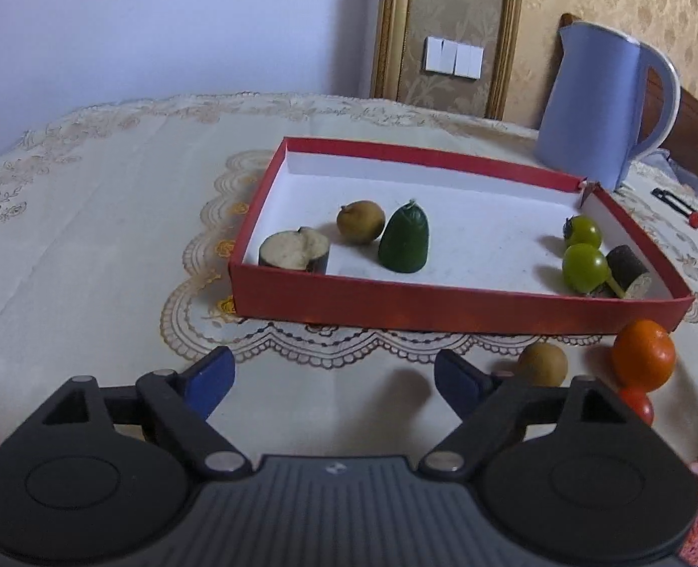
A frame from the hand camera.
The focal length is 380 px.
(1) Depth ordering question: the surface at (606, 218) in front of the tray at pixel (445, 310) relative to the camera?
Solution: nope
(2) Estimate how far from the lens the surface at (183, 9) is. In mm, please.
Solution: 633 millimeters
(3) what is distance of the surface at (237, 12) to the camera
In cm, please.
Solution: 67.7 centimeters
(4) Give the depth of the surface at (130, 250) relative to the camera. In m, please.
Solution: 0.212 meters
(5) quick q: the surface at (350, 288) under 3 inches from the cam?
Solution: nope
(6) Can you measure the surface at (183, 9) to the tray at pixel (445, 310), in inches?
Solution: 35.4 inches
